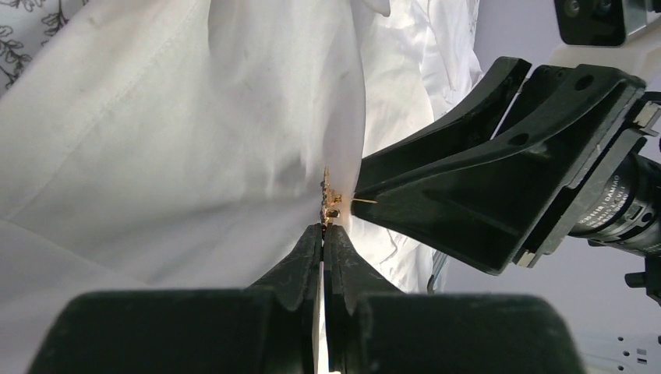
The distance from the camera to the brooch at pixel (x=330, y=199) is 5.8 inches.
For the point at (x=510, y=206) versus the point at (x=54, y=241), the deeper object is the point at (x=510, y=206).
The point at (x=16, y=111) sits 3.4 inches from the camera.
The point at (x=428, y=220) and the point at (x=563, y=304) differ in depth, and the closer of them is the point at (x=428, y=220).
The z-distance from the camera to the point at (x=632, y=354) is 26.4 inches.
Seen from the camera, the point at (x=602, y=197) lies at a depth of 6.5 inches.
